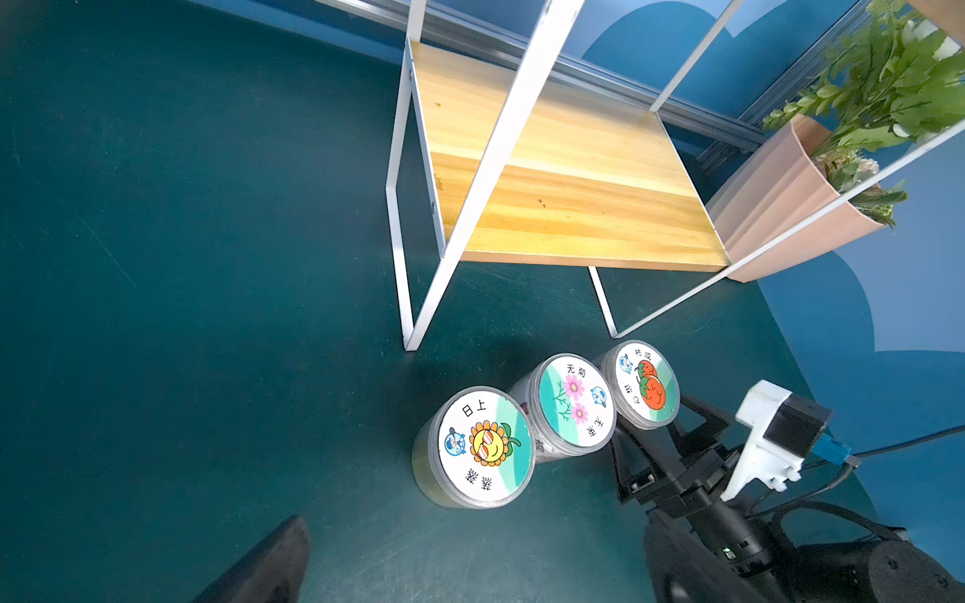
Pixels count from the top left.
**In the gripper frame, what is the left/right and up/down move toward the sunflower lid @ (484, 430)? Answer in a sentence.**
It's 0.2 in to the right and 3.6 in down.

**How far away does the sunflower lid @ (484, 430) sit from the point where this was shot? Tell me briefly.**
Depth: 9.8 in.

